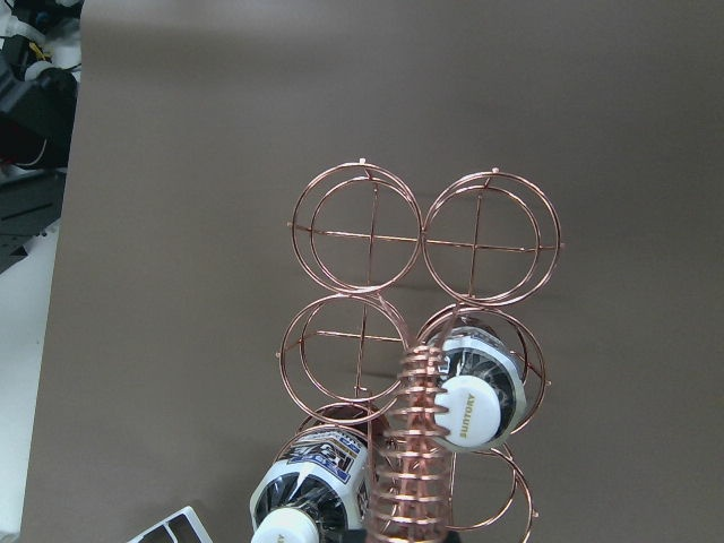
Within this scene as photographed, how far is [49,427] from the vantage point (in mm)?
574

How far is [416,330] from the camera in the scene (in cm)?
51.5

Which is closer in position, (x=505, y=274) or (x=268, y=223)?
(x=505, y=274)

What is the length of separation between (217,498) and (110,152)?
0.38m

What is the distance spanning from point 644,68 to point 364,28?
266 millimetres

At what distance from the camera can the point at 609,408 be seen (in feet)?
1.59

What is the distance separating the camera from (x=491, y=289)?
1.653 feet

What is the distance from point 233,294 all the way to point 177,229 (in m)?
0.09

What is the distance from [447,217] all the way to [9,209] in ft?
1.52

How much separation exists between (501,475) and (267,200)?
354 mm

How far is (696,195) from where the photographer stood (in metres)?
0.48

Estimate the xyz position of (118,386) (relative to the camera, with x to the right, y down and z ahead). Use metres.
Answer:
(-0.261, 0.119, 0.562)

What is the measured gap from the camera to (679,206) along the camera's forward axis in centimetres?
47.8

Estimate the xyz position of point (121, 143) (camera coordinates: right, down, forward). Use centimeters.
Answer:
(-25.8, -14.1, 56.2)

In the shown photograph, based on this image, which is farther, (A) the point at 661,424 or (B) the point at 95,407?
(B) the point at 95,407

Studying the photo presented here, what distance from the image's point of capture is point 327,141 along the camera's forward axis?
1.735 ft

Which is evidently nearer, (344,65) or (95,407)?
(344,65)

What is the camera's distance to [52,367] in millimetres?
574

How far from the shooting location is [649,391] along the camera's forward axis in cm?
48.1

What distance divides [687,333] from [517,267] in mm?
161

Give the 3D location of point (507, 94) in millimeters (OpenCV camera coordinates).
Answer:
(138, -172, 502)
